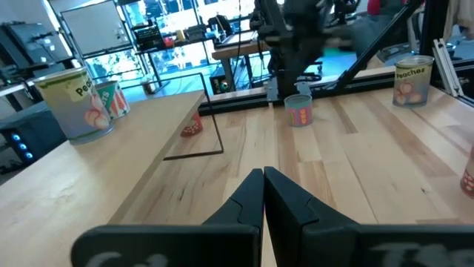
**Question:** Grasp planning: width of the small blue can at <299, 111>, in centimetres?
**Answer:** 5.8

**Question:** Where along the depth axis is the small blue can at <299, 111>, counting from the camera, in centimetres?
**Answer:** 55.4

